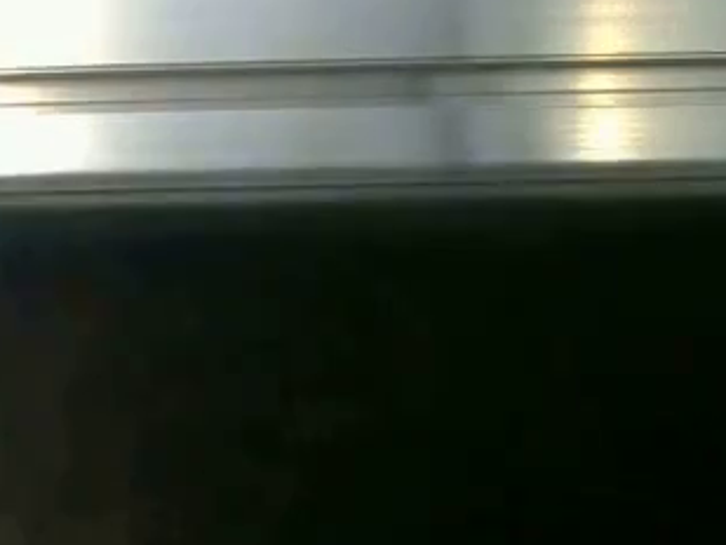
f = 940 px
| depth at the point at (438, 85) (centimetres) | 19.3 |
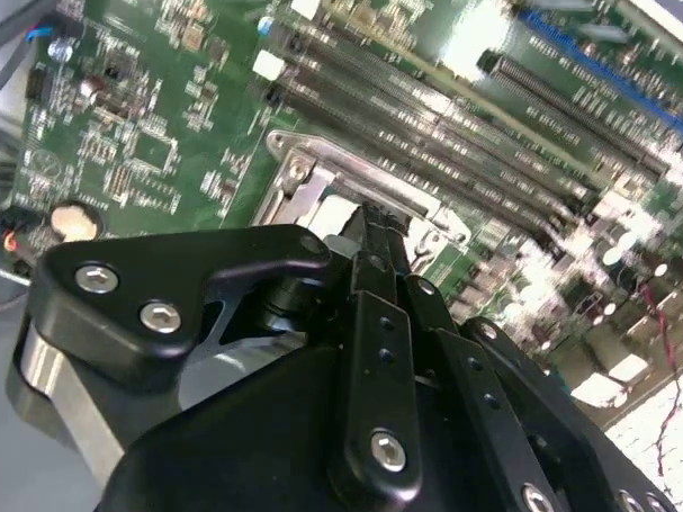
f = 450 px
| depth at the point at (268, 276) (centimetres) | 9.7 |
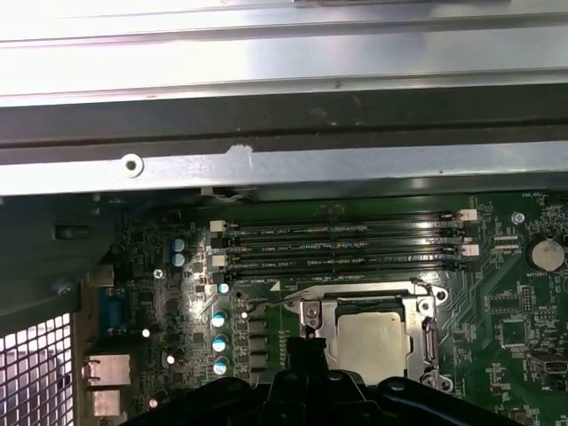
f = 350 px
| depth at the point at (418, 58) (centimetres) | 25.0 |
